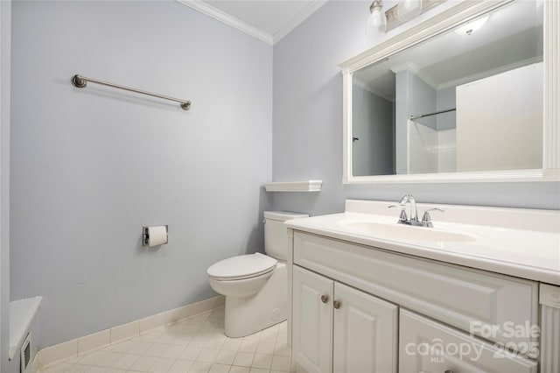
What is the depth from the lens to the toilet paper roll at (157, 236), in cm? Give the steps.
Opposite edges: (157, 225), (157, 245)
Actual size across the line of sight ~ 13.3 cm
Size in the image = 245 - 225 = 20 px
Focal length ~ 220 px
Distance = focal length * actual size / size in the image = 220 * 13.3 / 20 = 146.3 cm
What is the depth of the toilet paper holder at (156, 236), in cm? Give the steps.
Opposite edges: (142, 235), (168, 235)
Actual size across the line of sight ~ 17.6 cm
Size in the image = 168 - 142 = 26 px
Distance = focal length * actual size / size in the image = 220 * 17.6 / 26 = 148.9 cm
